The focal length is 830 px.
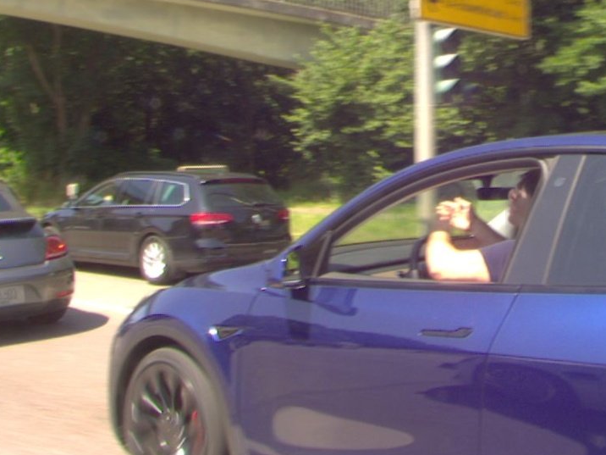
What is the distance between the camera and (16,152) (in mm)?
31638

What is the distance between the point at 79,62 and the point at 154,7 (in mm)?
9007

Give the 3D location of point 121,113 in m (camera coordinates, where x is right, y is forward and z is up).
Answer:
(-6.97, 34.50, 4.39)

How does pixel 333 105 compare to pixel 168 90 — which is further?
pixel 168 90

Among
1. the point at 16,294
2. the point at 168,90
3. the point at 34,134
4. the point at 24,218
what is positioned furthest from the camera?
the point at 168,90

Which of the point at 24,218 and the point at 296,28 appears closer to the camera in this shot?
the point at 24,218

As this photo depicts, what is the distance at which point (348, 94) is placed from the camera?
22123mm

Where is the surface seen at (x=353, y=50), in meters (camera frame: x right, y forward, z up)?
(1.43, 22.87, 4.71)

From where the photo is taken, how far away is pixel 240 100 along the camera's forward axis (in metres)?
37.5

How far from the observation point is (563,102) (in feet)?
69.8

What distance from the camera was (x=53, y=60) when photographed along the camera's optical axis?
2786 cm

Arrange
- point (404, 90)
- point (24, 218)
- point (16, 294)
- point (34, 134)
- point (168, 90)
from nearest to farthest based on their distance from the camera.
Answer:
point (16, 294) < point (24, 218) < point (404, 90) < point (34, 134) < point (168, 90)

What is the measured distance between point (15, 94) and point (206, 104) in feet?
32.5

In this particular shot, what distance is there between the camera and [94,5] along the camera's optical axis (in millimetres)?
22226

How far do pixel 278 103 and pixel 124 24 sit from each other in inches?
779

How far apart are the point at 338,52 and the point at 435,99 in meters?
10.5

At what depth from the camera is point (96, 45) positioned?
93.2 ft

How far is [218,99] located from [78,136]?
33.5ft

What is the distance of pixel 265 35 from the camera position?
24.1m

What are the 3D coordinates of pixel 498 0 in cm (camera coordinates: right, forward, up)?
(336, 1379, 376)

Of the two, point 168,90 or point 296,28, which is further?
point 168,90

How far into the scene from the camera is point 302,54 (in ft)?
80.8

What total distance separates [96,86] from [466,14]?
17796 mm
